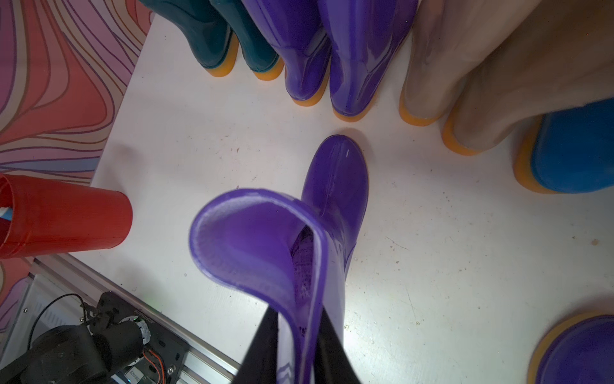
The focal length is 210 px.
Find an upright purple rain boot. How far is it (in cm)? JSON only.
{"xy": [335, 176], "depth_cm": 28.9}
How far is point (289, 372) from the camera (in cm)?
6.6
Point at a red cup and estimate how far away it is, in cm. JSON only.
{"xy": [66, 216], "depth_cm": 31.5}
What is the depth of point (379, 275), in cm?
30.3
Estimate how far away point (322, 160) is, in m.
0.30
